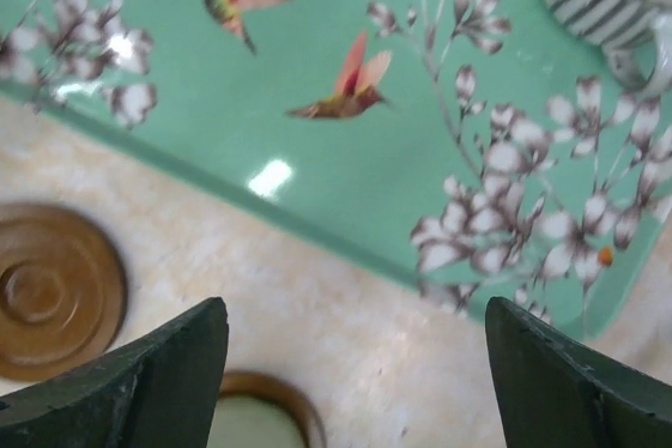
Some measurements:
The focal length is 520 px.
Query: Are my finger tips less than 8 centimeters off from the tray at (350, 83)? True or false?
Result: False
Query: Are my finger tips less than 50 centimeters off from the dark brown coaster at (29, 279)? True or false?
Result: True
